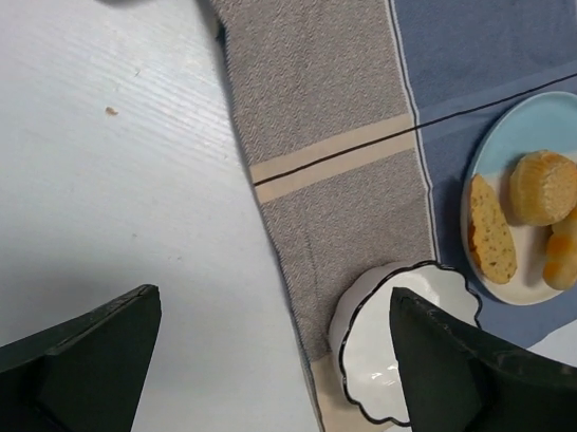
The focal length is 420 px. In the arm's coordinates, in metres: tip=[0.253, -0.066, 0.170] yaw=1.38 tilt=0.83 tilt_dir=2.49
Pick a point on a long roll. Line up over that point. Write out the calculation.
Long roll: pixel (572, 240)
Going straight down, the gripper lands at: (185, 240)
Gap right in the image ≈ 0.340 m
Gap up in the image ≈ -0.014 m
Image right, in the arm's axes = (cos(yaw), sin(yaw)) = (cos(1.38), sin(1.38)) = (0.190, 0.982)
Image up, in the arm's axes = (-sin(yaw), cos(yaw)) = (-0.982, 0.190)
Move = gap right × image right + gap up × image up = 0.340 × (0.190, 0.982) + (-0.014) × (-0.982, 0.190) = (0.078, 0.331) m
Goal = tip + move = (0.253, -0.066) + (0.078, 0.331) = (0.331, 0.265) m
Length of the move = √(0.078² + 0.331²) = 0.340 m
Lined up to begin with (within 0.02 m)? 0.340 ≥ 0.02, so no
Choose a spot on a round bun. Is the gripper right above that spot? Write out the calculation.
Round bun: pixel (545, 179)
Going straight down, the gripper lands at: (185, 240)
Gap right in the image ≈ 0.297 m
Gap up in the image ≈ 0.042 m
Image right, in the arm's axes = (cos(yaw), sin(yaw)) = (cos(1.38), sin(1.38)) = (0.190, 0.982)
Image up, in the arm's axes = (-sin(yaw), cos(yaw)) = (-0.982, 0.190)
Move = gap right × image right + gap up × image up = 0.297 × (0.190, 0.982) + 0.042 × (-0.982, 0.190) = (0.015, 0.300) m
Goal = tip + move = (0.253, -0.066) + (0.015, 0.300) = (0.268, 0.234) m
Length of the move = √(0.015² + 0.300²) = 0.300 m
Lined up (within 0.02 m)? 0.300 ≥ 0.02, so no
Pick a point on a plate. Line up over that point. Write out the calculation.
Plate: pixel (553, 120)
Going straight down, the gripper lands at: (185, 240)
Gap right in the image ≈ 0.348 m
Gap up in the image ≈ 0.097 m
Image right, in the arm's axes = (cos(yaw), sin(yaw)) = (cos(1.38), sin(1.38)) = (0.190, 0.982)
Image up, in the arm's axes = (-sin(yaw), cos(yaw)) = (-0.982, 0.190)
Move = gap right × image right + gap up × image up = 0.348 × (0.190, 0.982) + 0.097 × (-0.982, 0.190) = (-0.029, 0.360) m
Goal = tip + move = (0.253, -0.066) + (-0.029, 0.360) = (0.224, 0.294) m
Length of the move = √((-0.029)² + 0.360²) = 0.361 m
Lined up to begin with (within 0.02 m)? 0.361 ≥ 0.02, so no
